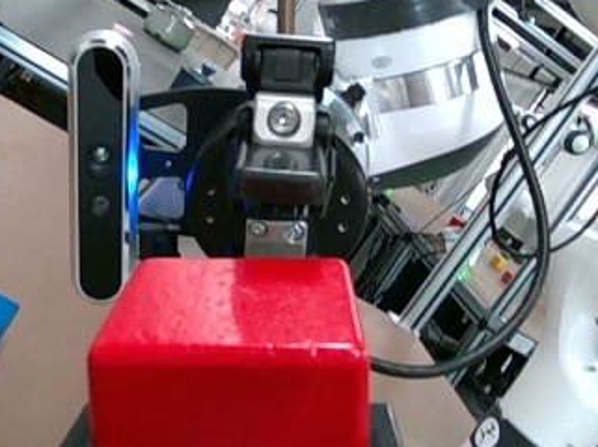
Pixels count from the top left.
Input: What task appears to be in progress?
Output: A robot appears to be handling an object at a table.
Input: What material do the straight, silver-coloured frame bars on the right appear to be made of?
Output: They appear to be made of metal, possibly aluminium.
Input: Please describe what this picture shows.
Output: The picture shows a glossy red block in the foreground, with a robot arm bearing a camera and black gripper hardware behind it, in a workspace with a brown tabletop, metal framing and cables.
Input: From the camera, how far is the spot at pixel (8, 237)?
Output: Close to 85.7 cm.
